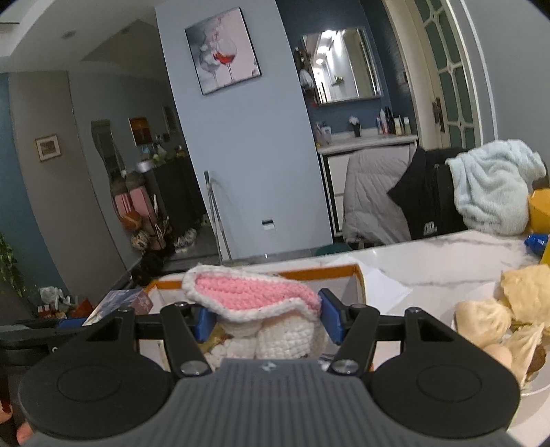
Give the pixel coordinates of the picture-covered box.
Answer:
(120,303)

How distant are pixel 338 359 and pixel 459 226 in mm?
665

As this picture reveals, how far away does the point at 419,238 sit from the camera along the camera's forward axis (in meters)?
0.745

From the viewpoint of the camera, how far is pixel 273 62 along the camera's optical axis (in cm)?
146.8

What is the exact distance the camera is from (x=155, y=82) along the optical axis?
3094mm

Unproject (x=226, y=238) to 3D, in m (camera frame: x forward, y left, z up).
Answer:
(2.032, 0.384, -0.016)

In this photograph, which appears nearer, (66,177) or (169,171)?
(66,177)

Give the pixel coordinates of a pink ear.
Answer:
[248, 292]

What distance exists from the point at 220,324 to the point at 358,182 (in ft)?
2.815

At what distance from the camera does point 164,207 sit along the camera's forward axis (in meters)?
2.831

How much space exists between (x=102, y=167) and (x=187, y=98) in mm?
1391

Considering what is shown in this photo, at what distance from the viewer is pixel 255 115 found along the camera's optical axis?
1.639m

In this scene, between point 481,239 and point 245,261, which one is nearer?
point 481,239

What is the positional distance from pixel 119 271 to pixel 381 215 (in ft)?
8.142

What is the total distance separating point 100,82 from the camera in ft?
6.848

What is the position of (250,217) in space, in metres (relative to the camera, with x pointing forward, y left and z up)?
(1.936, 0.182, 0.143)

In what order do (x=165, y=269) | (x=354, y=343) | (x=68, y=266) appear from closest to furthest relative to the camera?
1. (x=354, y=343)
2. (x=68, y=266)
3. (x=165, y=269)

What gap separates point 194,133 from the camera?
5.742ft

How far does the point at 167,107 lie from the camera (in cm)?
338.5
